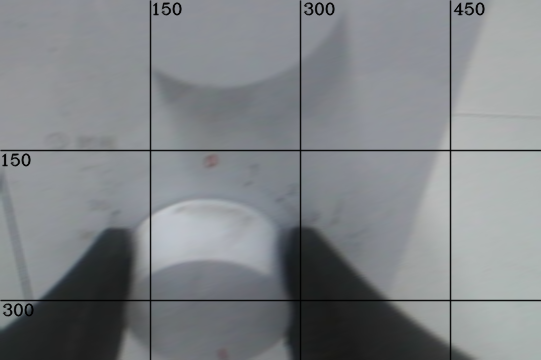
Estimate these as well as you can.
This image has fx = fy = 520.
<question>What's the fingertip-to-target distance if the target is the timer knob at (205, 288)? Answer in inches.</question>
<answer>0.5 inches</answer>
